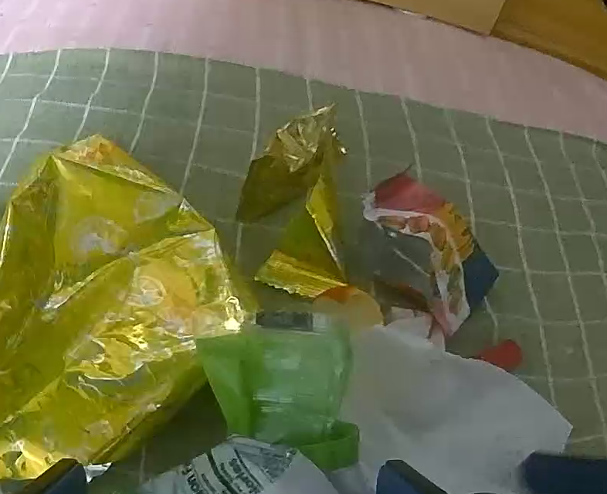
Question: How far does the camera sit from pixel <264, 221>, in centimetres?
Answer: Roughly 25.8 centimetres from the viewpoint.

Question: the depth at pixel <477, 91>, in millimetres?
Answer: It's roughly 382 millimetres from the lens.

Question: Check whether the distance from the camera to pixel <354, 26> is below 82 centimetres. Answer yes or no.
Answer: Yes.

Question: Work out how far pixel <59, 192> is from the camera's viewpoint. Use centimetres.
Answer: 21.5 centimetres from the camera.

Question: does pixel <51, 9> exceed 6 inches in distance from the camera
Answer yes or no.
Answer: Yes.

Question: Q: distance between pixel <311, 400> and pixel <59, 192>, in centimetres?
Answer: Somewhere around 13.3 centimetres.

